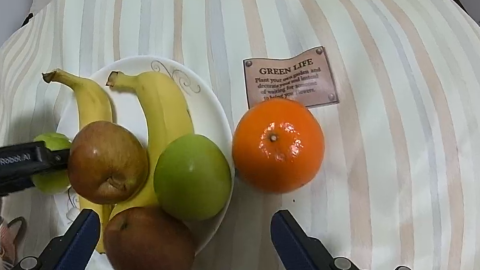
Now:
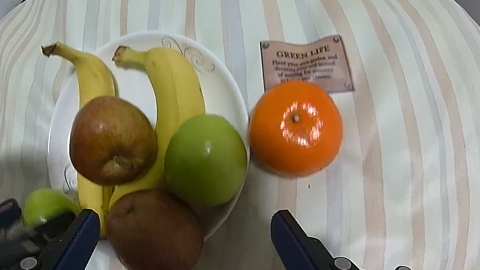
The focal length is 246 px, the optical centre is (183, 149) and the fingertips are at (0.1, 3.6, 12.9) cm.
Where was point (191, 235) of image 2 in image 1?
[182, 248]
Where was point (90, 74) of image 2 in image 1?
[88, 98]
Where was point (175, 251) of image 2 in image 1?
[167, 263]
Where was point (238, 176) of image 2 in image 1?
[223, 192]
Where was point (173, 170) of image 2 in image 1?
[161, 187]
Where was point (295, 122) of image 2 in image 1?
[273, 142]
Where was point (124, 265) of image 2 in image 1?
out of view
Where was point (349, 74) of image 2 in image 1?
[333, 86]
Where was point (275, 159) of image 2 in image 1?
[256, 176]
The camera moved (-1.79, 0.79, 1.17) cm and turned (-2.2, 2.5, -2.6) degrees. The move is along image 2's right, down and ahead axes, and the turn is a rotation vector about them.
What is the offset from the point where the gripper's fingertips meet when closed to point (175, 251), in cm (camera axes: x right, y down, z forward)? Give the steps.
In image 1: (167, 263)
Lens distortion: too large to triangulate
Depth by eye ≈ 14.8 cm
Right of the camera ≈ -0.5 cm
Down from the camera ≈ 6.5 cm
From the fingertips = (right, down, depth) - fingertips = (-0.5, 6.5, 14.8) - (0.1, 3.6, 12.9) = (-0.6, 2.9, 1.9) cm
Between the fingers? no
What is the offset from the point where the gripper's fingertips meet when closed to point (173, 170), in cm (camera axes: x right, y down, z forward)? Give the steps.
In image 1: (161, 187)
Lens distortion: small
With the camera's turn undone = (161, 187) rotated by (2.2, -2.5, 2.6) degrees = (149, 176)
Disparity in x = 149 - 173 = -24 px
Pixels from centre = 149 - 183 = -34 px
Depth = (focal length × move right - pixels from centre × move ahead) / disparity = (246 × (-1.79) - (-34) × 1.17) / (-24) = (-440.34 - (-39.78)) / (-24) = -400.56 / (-24) = 16.7 cm
Right of the camera = (x - centre x) × depth / focal length = (173 - 183) × 16.7 / 246 = -0.7 cm
Down from the camera = (y - centre y) × depth / focal length = (170 - 149) × 16.7 / 246 = 1.4 cm
From the fingertips = (right, down, depth) - fingertips = (-0.7, 1.4, 16.7) - (0.1, 3.6, 12.9) = (-0.8, -2.2, 3.8) cm
Between the fingers? no
